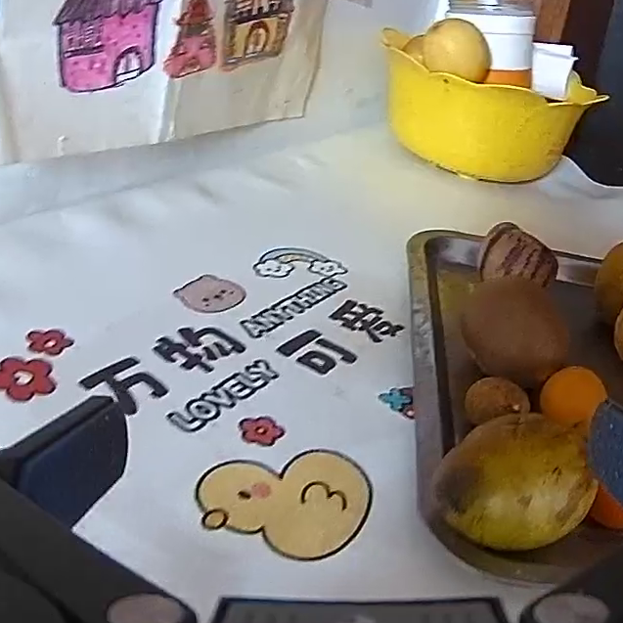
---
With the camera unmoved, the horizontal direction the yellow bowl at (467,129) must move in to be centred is left.
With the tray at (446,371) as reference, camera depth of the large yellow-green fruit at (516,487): closer.
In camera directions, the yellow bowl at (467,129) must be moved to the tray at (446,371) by 49 millimetres left, 154 millimetres down and 247 millimetres back.
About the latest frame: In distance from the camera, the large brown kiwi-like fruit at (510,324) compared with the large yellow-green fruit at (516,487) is farther.
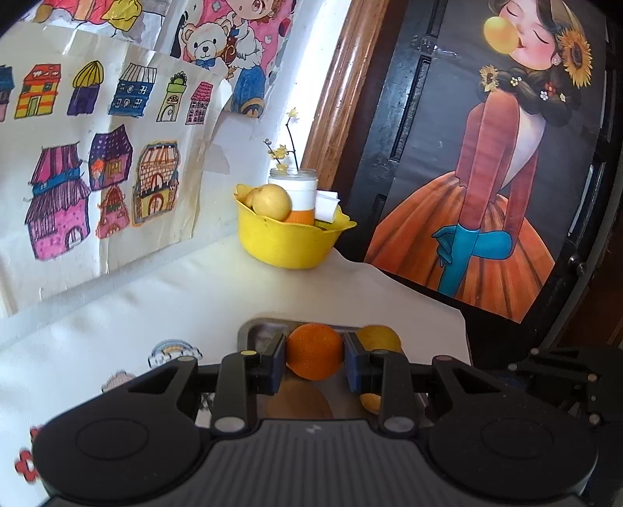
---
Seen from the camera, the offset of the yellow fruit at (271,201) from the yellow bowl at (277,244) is 4 millimetres left, 56 millimetres up and 42 millimetres back.
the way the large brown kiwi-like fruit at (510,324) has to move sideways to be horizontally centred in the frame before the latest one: left.
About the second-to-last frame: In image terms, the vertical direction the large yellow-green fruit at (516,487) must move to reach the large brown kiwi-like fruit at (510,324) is up.
